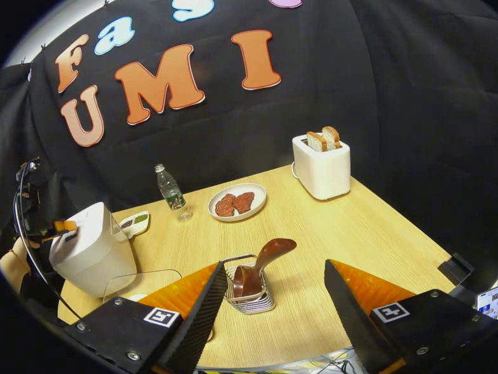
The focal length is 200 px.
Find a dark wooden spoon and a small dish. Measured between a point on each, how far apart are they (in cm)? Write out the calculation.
Dark wooden spoon: pixel (248, 283), depth ≈ 28.7 cm
Small dish: pixel (236, 190), depth ≈ 73.7 cm
Offset across the image ≈ 16.3 cm
Depth offset = 73.7 − 28.7 = 45.0 cm
Distance = √(offset across the image² + depth offset²) = √(16.3² + 45.0²) = 47.9 cm
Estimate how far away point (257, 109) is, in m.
0.786
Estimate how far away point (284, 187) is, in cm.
71.2
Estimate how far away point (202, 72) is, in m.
0.676
